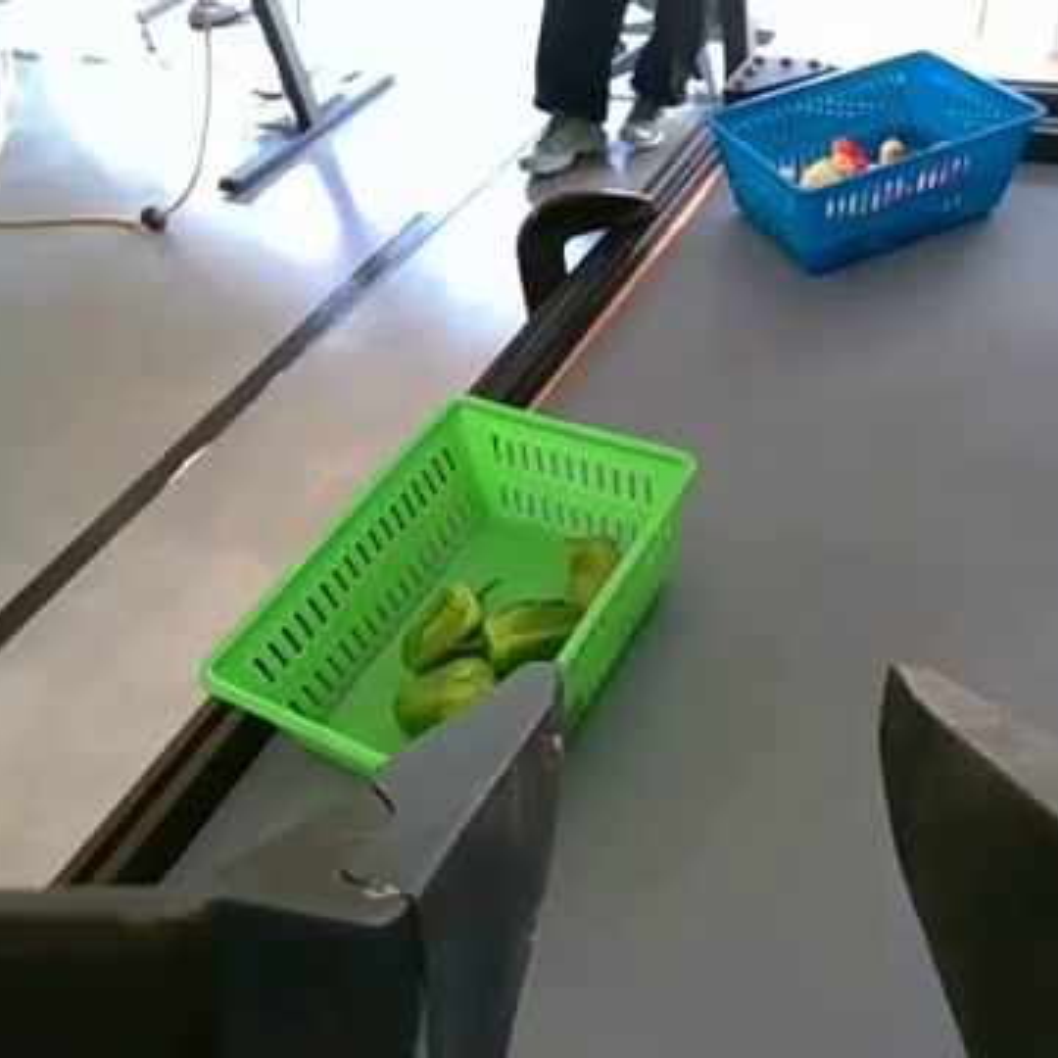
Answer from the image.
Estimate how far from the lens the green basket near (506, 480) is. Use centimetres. The green basket near (506, 480) sits about 40.2 centimetres away.
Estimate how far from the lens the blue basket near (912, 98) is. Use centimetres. The blue basket near (912, 98) sits about 58.6 centimetres away.
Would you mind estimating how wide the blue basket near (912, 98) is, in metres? 0.167 metres, roughly.
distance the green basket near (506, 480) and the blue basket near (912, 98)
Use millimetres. Around 382 millimetres, point to point.
